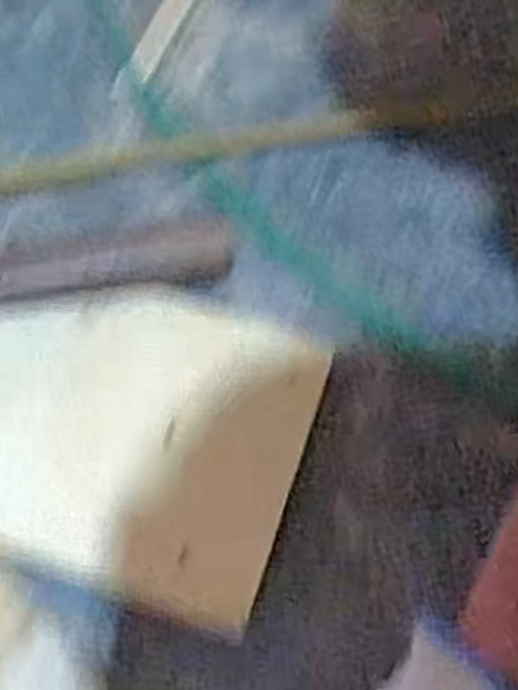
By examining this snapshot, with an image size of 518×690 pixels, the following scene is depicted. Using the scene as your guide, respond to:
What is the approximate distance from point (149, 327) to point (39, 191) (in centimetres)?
10.8

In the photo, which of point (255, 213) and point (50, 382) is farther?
point (255, 213)

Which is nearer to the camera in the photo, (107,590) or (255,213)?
(107,590)

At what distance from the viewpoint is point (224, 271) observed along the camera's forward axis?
0.545 metres

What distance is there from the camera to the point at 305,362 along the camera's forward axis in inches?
20.67

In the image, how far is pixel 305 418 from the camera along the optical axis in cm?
51.1

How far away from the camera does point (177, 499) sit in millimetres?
478

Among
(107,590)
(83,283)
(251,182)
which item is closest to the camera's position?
(107,590)

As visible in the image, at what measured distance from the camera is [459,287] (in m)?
0.551

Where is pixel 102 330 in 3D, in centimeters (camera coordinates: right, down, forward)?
(-8.4, -0.8, 50.8)

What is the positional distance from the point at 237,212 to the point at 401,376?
0.136 meters

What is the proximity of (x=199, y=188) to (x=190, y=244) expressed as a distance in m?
0.041

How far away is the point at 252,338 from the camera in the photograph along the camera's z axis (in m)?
0.531

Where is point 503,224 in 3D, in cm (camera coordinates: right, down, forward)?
(14.2, -7.1, 57.1)

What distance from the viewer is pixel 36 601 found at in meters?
0.441

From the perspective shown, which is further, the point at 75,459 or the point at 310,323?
the point at 310,323

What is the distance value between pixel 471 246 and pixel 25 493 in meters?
0.288

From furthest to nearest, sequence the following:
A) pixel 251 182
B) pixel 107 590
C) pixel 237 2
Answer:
1. pixel 237 2
2. pixel 251 182
3. pixel 107 590

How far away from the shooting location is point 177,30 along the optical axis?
612 mm

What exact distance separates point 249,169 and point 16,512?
0.249 m

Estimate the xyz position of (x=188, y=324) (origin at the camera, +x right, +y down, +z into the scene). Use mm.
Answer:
(-39, -11, 526)

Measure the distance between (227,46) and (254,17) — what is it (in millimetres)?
32

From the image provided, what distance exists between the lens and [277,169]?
1.901 feet
